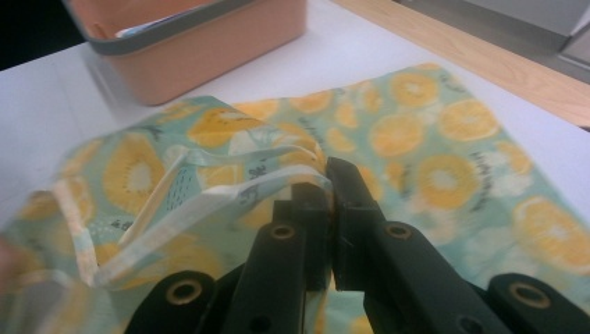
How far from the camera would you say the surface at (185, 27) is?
approx. 29.9 cm
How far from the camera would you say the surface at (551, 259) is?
approx. 20.3 cm
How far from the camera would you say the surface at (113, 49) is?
approx. 27.9 cm
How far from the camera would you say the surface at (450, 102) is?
approx. 29.5 cm
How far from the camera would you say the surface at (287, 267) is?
approx. 6.0 cm
